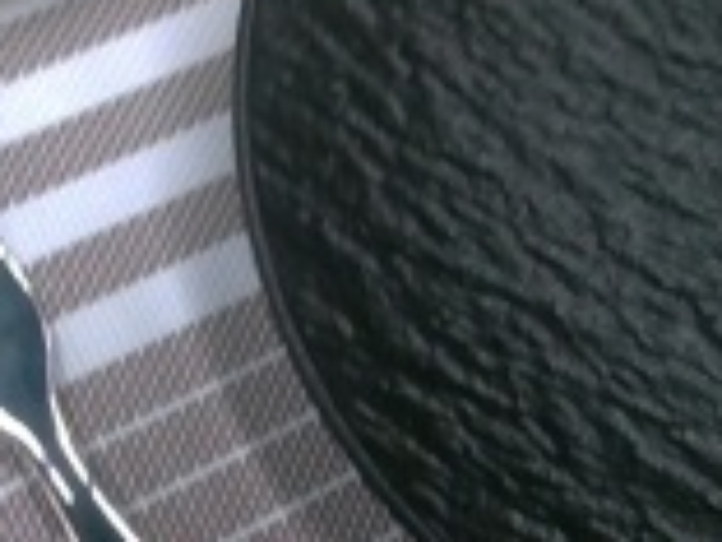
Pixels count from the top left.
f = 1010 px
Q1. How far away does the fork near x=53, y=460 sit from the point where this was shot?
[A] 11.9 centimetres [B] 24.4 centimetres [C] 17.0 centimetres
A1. C

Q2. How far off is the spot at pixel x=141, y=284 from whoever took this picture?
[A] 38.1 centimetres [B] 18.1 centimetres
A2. B

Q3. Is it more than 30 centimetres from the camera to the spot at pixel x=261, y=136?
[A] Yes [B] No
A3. B

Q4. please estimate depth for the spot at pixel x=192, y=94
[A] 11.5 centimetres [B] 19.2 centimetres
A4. B

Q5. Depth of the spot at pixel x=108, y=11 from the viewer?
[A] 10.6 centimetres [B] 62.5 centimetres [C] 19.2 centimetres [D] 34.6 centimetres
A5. C

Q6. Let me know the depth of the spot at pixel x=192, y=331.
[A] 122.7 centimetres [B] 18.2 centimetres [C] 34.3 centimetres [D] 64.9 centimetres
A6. B

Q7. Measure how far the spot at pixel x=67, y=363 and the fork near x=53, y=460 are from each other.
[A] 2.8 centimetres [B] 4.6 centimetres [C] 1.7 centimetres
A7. C

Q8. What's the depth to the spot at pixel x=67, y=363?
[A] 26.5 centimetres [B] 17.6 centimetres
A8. B

